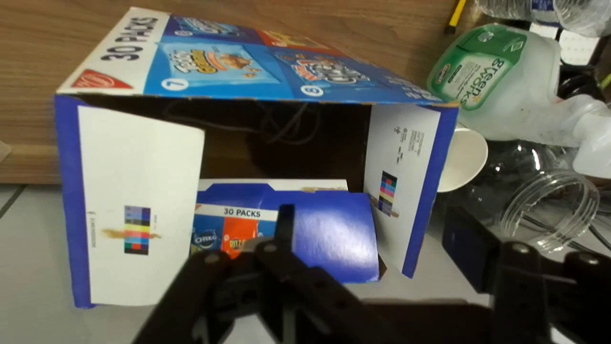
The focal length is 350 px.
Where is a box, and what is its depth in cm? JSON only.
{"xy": [306, 113], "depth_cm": 46.0}
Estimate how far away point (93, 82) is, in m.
0.183
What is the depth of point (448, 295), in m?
0.444
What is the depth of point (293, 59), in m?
0.269
